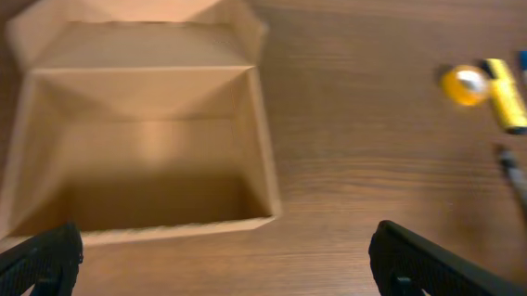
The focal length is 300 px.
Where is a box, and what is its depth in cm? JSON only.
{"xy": [140, 160], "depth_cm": 32.8}
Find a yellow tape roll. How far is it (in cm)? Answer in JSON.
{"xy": [466, 82], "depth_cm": 41.6}
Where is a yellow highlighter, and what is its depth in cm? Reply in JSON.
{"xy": [507, 100], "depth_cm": 41.7}
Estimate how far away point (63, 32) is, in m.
0.32
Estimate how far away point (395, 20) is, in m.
0.47
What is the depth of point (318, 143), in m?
0.37
